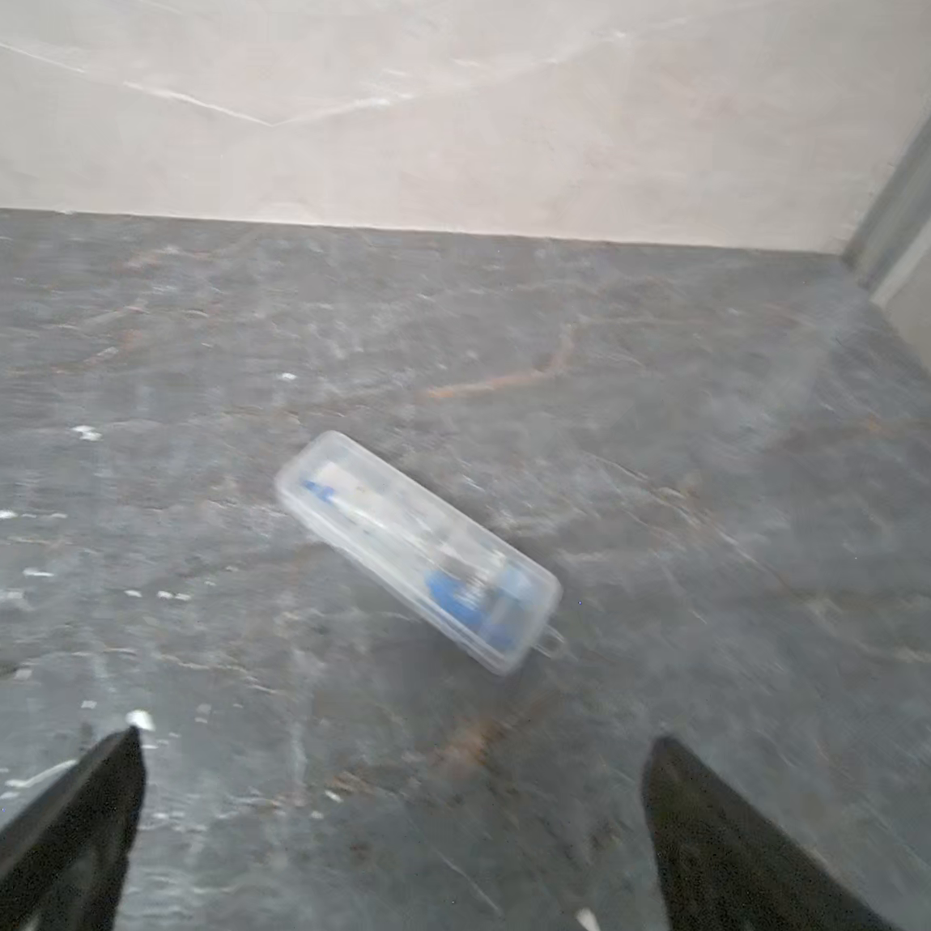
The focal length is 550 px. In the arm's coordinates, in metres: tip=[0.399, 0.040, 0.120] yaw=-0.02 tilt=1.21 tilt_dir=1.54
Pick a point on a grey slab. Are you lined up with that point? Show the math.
Grey slab: pixel (829, 605)
Going straight down, the gripper lands at: (382, 862)
Gap right in the picture ≈ 0.186 m
Gap up in the picture ≈ 0.081 m
Picture right, in the arm's axes = (cos(yaw), sin(yaw)) = (cos(-0.02), sin(-0.02)) = (1.000, -0.020)
Picture up, in the arm's axes = (-sin(yaw), cos(yaw)) = (0.020, 1.000)
Move = gap right × picture right + gap up × picture up = 0.186 × (1.000, -0.020) + 0.081 × (0.020, 1.000) = (0.188, 0.077) m
Target = tip + move = (0.399, 0.040) + (0.188, 0.077) = (0.587, 0.117) m
Distance to move = √(0.188² + 0.077²) = 0.203 m
Lined up (within 0.02 m)? 0.203 ≥ 0.02, so no
